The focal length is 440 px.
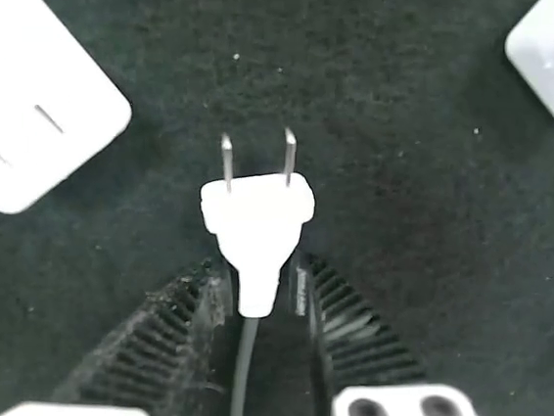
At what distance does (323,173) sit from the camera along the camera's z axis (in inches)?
4.19

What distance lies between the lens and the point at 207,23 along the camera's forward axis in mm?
91

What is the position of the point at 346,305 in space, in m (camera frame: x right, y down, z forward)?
(0.016, 0.022, 0.101)

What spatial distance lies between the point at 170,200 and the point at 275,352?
53 millimetres

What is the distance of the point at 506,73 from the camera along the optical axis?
0.341 feet

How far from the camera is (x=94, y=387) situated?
3.13 inches

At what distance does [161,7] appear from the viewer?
0.089 meters

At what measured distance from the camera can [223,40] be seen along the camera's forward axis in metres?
0.093

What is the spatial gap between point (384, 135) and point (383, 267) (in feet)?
0.117

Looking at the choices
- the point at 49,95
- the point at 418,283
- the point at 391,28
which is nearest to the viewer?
the point at 49,95

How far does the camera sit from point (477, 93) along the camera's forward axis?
0.105m

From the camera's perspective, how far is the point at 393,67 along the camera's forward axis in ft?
0.327

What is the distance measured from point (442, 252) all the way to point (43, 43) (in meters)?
0.103

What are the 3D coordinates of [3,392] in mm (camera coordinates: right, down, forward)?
(-72, 49, 115)

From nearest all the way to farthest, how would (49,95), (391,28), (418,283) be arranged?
(49,95)
(391,28)
(418,283)

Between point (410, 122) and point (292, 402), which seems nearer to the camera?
point (410, 122)

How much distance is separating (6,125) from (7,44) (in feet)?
0.044

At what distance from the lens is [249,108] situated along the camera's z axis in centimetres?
9.8

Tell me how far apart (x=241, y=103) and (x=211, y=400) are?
0.084 m

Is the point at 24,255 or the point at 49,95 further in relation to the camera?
the point at 24,255

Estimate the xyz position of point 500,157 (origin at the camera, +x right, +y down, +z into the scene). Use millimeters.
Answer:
(55, -13, 112)

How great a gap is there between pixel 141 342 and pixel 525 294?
0.106m

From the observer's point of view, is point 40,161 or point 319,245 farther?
point 319,245
